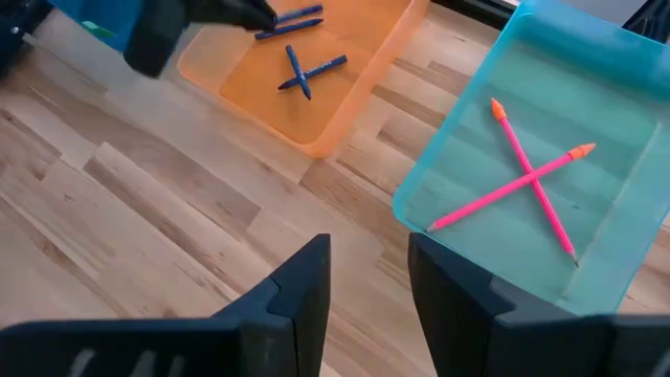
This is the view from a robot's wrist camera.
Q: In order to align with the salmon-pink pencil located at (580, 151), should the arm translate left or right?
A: right
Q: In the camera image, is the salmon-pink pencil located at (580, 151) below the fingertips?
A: no
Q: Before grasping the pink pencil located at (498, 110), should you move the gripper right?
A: yes
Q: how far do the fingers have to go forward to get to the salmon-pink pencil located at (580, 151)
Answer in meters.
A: 0.233 m
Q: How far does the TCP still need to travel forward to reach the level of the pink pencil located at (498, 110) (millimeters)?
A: 270 mm
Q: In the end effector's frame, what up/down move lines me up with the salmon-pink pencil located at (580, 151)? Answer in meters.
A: down by 0.027 m
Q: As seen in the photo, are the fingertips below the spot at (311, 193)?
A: yes
